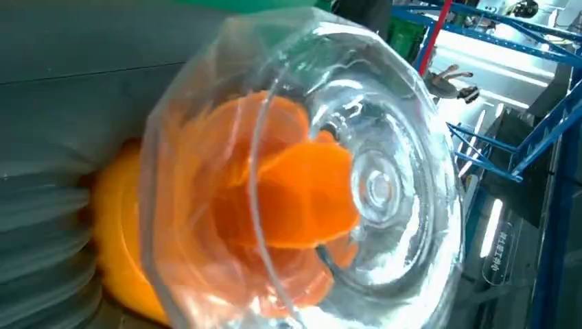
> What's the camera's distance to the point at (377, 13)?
70.6 cm from the camera.
